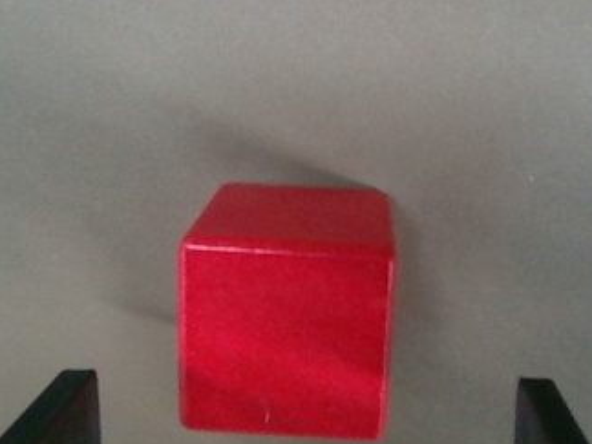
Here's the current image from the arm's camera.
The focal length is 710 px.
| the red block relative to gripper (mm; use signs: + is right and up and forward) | (-4, 38, -7) |
